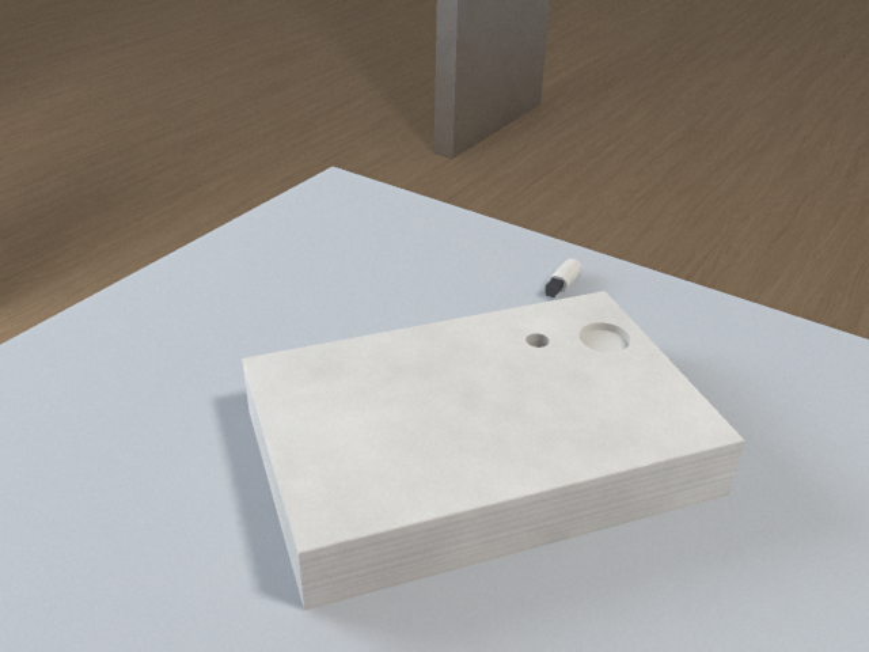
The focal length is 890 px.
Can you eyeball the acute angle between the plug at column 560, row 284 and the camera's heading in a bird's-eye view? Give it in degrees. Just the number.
29
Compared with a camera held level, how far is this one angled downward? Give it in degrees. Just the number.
35
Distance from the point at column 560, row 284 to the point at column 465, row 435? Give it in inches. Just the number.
7.4
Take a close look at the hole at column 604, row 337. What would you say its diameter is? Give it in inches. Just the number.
1.1
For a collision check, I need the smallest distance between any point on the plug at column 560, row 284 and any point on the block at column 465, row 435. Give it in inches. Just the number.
1.8
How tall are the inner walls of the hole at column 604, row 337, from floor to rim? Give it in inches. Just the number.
0.2
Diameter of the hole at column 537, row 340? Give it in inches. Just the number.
0.5
